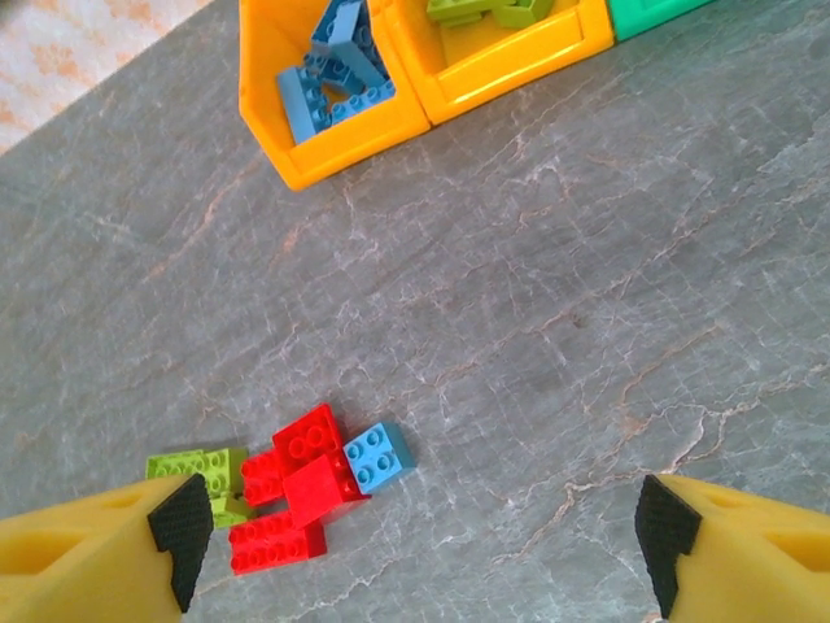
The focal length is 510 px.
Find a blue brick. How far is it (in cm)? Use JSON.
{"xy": [379, 454], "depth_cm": 30.5}
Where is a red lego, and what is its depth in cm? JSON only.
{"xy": [269, 541], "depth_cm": 32.7}
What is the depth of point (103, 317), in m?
0.508
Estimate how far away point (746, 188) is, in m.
0.266
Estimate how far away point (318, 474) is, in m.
0.307
